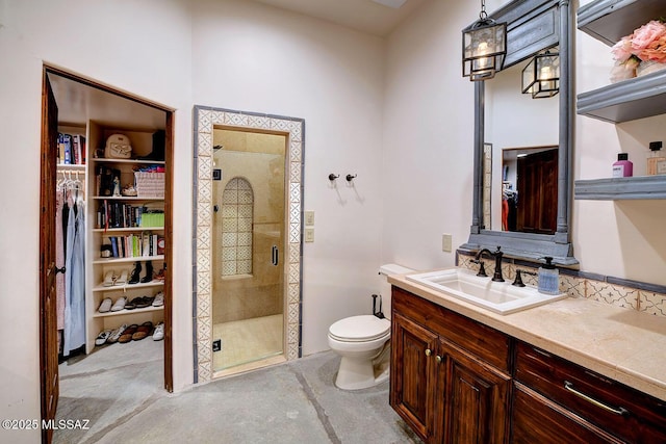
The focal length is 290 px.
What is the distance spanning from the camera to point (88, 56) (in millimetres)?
1550

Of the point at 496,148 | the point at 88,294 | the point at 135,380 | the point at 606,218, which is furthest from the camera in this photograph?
the point at 88,294

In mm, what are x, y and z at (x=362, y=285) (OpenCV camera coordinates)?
(294, 630, 2869)

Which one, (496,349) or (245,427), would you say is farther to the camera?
(245,427)

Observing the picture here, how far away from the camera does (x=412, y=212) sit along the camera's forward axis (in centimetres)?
248

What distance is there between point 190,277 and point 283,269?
31.1 inches

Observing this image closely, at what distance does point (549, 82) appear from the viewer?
4.91 ft

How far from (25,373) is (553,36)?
9.97 ft

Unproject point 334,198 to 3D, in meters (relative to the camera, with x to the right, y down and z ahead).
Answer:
(0.01, -0.22, 2.69)

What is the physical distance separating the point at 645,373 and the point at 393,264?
1927 millimetres

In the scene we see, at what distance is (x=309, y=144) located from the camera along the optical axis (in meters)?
2.56

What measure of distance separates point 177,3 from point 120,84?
78 cm

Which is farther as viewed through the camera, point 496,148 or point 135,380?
point 135,380

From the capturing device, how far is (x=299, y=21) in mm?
2492

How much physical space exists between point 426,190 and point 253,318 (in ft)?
7.37

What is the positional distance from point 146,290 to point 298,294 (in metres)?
1.96

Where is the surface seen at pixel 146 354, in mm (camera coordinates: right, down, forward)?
(-1732, 1225, 2680)

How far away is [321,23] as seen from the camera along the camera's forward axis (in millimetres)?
2580

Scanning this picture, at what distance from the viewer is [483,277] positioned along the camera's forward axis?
1.75 meters

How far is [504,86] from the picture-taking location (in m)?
1.76

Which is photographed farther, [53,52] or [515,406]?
[53,52]

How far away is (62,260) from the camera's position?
259cm

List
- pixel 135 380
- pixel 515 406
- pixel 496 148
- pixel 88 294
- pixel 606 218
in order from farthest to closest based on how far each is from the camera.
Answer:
pixel 88 294
pixel 135 380
pixel 496 148
pixel 606 218
pixel 515 406
